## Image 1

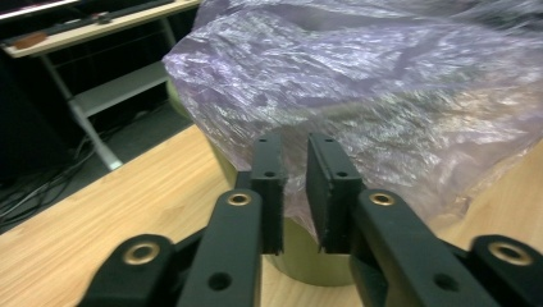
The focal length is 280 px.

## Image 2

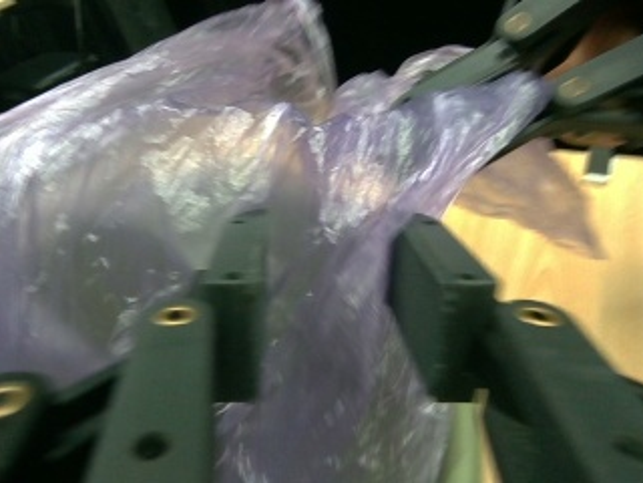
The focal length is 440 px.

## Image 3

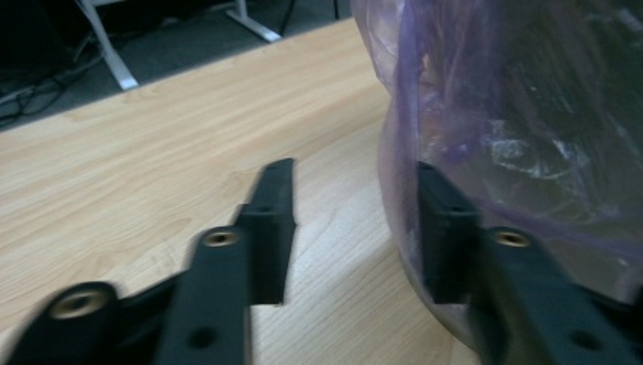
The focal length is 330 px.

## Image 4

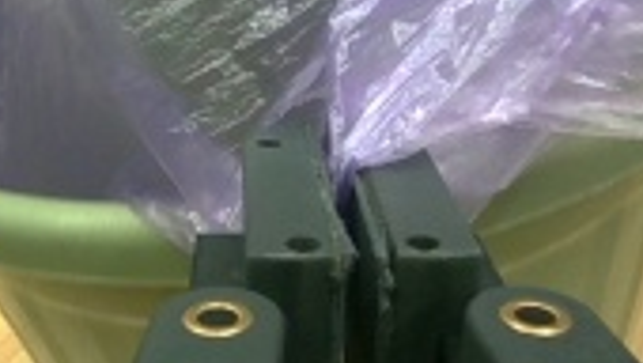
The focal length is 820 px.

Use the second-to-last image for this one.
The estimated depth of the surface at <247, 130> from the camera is 11.7 in.
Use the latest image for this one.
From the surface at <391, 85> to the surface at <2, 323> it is 13.0 in.
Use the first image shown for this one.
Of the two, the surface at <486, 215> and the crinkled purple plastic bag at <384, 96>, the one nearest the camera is the crinkled purple plastic bag at <384, 96>.
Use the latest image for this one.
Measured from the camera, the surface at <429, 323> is 3.2 in away.
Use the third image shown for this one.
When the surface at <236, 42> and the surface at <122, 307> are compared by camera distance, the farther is the surface at <236, 42>.
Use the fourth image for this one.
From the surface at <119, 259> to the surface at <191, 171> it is 0.6 in.
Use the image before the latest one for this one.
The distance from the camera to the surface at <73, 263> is 8.0 in.
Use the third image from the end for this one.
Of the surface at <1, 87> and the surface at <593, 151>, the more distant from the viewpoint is the surface at <1, 87>.
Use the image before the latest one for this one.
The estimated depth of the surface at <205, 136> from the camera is 11.4 in.
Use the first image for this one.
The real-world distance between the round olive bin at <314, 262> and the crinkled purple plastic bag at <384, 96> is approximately 6.5 in.
